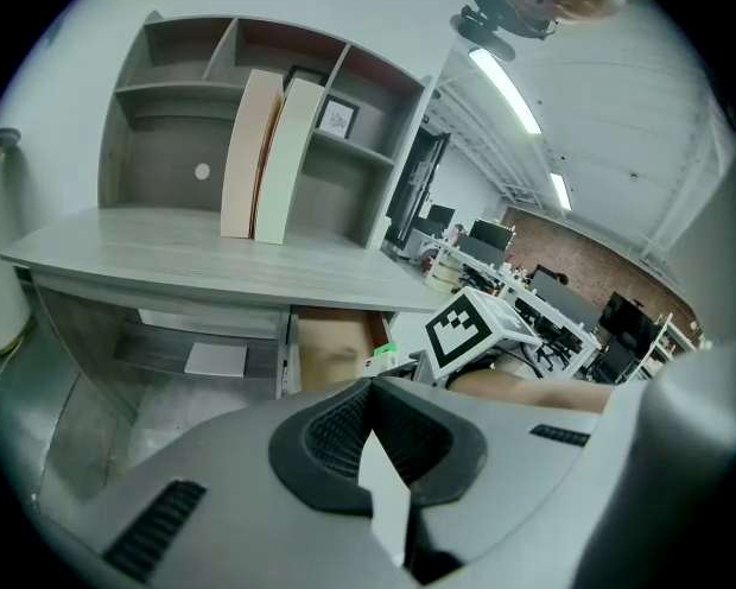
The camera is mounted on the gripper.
1. Please tell me the depth of the surface at (433, 201) as seen from the camera. No need to be exact.
It's about 3242 millimeters away.
2. Please tell me the depth of the surface at (412, 451) as seen from the camera. No need to be exact.
It's about 70 millimeters away.
3. Please tell me the depth of the surface at (436, 271) as seen from the camera. No need to be exact.
It's about 2918 millimeters away.
4. Please tell me the depth of the surface at (248, 150) as seen from the camera. No need to be exact.
It's about 236 millimeters away.
5. Please tell me the depth of the surface at (465, 305) as seen from the camera. No need to be exact.
It's about 146 millimeters away.
